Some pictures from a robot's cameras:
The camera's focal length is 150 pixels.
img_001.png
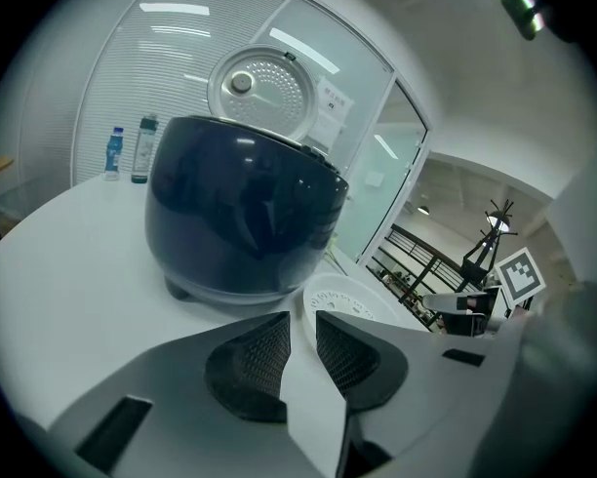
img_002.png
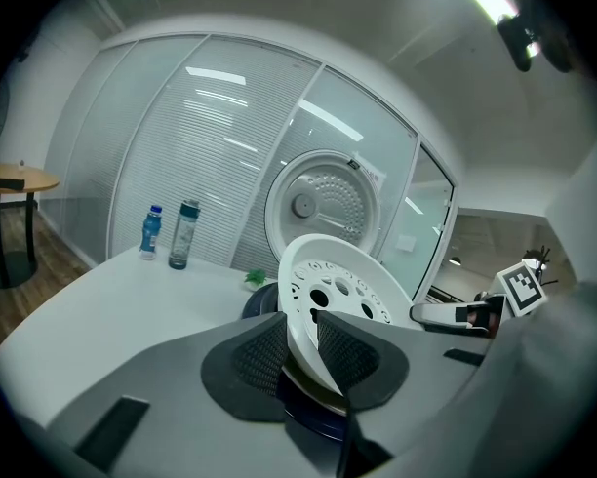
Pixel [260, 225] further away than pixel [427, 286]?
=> No
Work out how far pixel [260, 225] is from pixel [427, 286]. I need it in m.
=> Approx. 1.991 metres
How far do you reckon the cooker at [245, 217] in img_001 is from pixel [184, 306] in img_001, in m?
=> Approx. 0.169 metres
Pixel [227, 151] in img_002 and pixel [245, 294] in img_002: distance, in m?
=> Approx. 0.853 metres
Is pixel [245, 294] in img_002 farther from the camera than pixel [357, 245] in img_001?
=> No
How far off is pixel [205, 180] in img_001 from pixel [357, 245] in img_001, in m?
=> Approx. 2.165 metres
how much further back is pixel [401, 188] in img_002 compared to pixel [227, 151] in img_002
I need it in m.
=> Approx. 0.298 metres
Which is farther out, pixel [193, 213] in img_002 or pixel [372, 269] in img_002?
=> Pixel [193, 213] in img_002
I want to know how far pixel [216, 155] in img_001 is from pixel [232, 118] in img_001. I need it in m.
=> Approx. 0.267 metres
